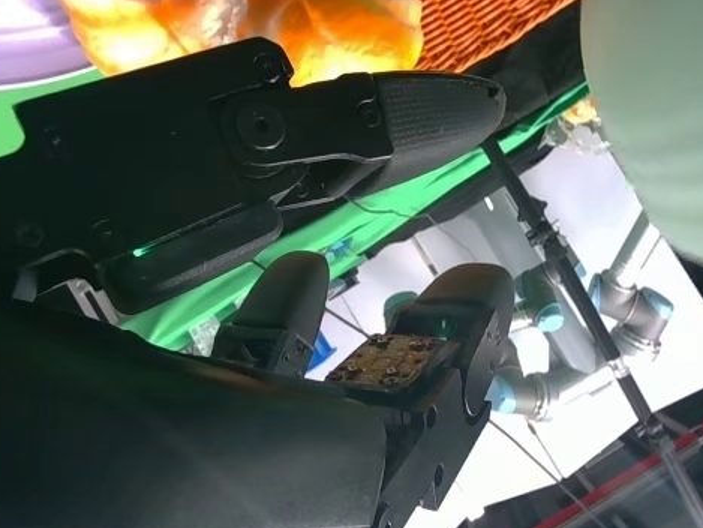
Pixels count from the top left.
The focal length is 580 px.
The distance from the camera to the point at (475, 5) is 40.6 cm.
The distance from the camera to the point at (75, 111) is 7.6 cm.
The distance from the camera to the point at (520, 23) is 41.2 cm.
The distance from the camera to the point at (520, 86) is 93.7 cm.
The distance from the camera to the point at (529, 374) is 181.5 cm.
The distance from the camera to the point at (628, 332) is 172.6 cm.
